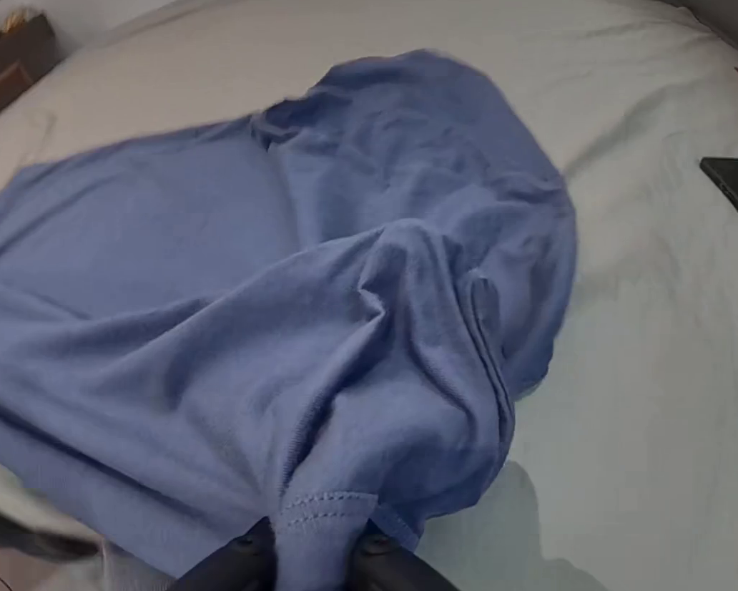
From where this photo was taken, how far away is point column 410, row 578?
That's 67mm.
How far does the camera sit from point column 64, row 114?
Roughly 586mm from the viewpoint.
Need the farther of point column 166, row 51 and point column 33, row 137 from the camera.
The more distant is point column 166, row 51.
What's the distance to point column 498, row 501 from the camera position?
Roughly 156mm.
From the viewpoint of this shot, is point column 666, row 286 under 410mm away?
Yes.
